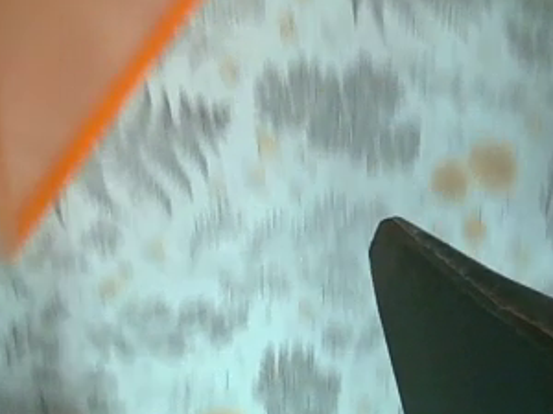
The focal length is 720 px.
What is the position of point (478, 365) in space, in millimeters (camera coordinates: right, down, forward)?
(26, 21, 102)

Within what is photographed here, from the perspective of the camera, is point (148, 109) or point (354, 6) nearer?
point (148, 109)

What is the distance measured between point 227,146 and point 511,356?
41.9 centimetres

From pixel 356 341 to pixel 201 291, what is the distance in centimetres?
11.0

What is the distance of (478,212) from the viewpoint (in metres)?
0.551

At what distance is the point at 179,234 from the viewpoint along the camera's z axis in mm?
477

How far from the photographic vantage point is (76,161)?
0.460 metres

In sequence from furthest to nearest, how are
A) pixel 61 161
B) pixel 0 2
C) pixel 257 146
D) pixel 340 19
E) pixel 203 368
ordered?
pixel 340 19 → pixel 257 146 → pixel 203 368 → pixel 61 161 → pixel 0 2

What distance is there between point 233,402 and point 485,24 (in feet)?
1.181

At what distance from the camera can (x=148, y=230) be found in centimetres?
47.1

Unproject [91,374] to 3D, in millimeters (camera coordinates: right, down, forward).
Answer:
(-114, 103, 440)

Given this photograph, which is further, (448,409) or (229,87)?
(229,87)

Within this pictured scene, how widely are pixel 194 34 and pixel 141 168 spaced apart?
11.1cm

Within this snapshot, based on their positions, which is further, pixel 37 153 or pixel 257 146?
pixel 257 146

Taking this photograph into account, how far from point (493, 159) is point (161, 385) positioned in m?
0.300

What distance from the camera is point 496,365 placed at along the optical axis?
9.6cm

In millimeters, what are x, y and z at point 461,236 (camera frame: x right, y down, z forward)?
(132, 20, 542)

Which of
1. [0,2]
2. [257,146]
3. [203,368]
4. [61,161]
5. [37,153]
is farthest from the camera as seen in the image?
[257,146]

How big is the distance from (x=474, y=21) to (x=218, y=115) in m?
0.235

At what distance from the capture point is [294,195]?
509 mm

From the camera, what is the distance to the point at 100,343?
1.463 feet

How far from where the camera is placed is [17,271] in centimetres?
43.9

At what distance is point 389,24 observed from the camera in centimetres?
56.7
